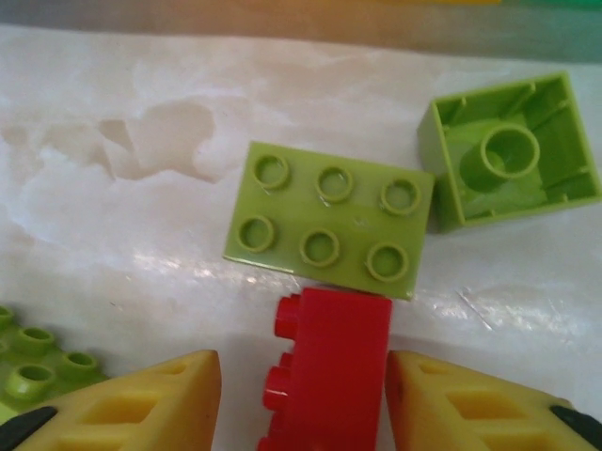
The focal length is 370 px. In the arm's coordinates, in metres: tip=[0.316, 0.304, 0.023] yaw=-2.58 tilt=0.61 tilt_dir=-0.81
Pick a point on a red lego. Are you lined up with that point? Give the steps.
Red lego: pixel (323, 392)
Spot straight below the gripper: (303, 369)
Error right in the picture: about 0.006 m
Error up in the picture: about -0.003 m
Picture right, in the arm's axes = (cos(yaw), sin(yaw)) = (cos(-2.58), sin(-2.58)) = (-0.846, -0.533)
Picture up, in the arm's axes = (-sin(yaw), cos(yaw)) = (0.533, -0.846)
Move = error right * picture right + error up * picture up = 0.006 * (-0.846, -0.533) + (-0.003) * (0.533, -0.846) = (-0.007, -0.001) m
Target = tip + move = (0.316, 0.304) + (-0.007, -0.001) = (0.309, 0.303) m
Distance to move = sqrt((-0.007)^2 + (-0.001)^2) = 0.007 m
Lined up (within 0.02 m)? 0.007 < 0.02, so yes
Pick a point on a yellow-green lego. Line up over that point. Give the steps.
Yellow-green lego: pixel (321, 216)
Spot straight below the gripper: (303, 369)
Error right in the picture: about 0.006 m
Error up in the picture: about 0.038 m
Picture right, in the arm's axes = (cos(yaw), sin(yaw)) = (cos(-2.58), sin(-2.58)) = (-0.846, -0.533)
Picture up, in the arm's axes = (-sin(yaw), cos(yaw)) = (0.533, -0.846)
Move = error right * picture right + error up * picture up = 0.006 * (-0.846, -0.533) + 0.038 * (0.533, -0.846) = (0.015, -0.035) m
Target = tip + move = (0.316, 0.304) + (0.015, -0.035) = (0.331, 0.269) m
Distance to move = sqrt(0.015^2 + (-0.035)^2) = 0.038 m
Lined up before the move (within 0.02 m)? 0.038 >= 0.02, so no
